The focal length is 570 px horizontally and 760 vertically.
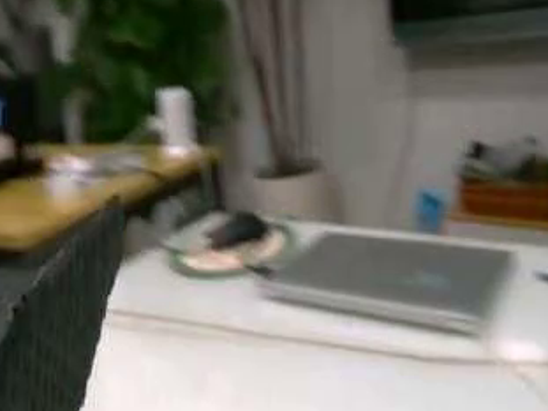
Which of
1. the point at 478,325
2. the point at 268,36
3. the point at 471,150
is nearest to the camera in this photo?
the point at 478,325

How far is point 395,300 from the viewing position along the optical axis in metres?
0.677

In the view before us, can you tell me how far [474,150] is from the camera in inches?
86.79

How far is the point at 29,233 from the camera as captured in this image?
1341 mm

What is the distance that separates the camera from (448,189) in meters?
2.529

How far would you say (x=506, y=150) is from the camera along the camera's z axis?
6.924 feet

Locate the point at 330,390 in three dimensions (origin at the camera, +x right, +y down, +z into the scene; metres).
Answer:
(0.058, 0.141, 0.576)

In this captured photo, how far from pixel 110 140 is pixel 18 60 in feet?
3.417

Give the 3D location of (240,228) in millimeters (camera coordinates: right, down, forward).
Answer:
(-55, 29, 977)

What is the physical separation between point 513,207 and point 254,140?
1.462 meters

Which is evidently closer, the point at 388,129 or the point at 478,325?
the point at 478,325

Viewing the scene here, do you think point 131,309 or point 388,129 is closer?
point 131,309

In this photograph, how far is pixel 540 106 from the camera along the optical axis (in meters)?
2.234

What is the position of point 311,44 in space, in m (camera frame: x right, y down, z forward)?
(0.188, -0.590, 2.801)

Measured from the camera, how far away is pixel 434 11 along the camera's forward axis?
2.287 m

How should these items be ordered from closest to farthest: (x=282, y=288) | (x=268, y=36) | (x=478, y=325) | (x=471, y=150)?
(x=478, y=325) → (x=282, y=288) → (x=471, y=150) → (x=268, y=36)

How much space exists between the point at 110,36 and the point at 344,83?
1114mm

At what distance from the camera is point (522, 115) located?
7.489 ft

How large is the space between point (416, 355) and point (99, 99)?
2.462 m

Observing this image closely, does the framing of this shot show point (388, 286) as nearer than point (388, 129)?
Yes

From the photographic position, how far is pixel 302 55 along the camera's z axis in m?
2.625

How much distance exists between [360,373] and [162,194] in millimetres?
1183

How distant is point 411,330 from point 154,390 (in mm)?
293
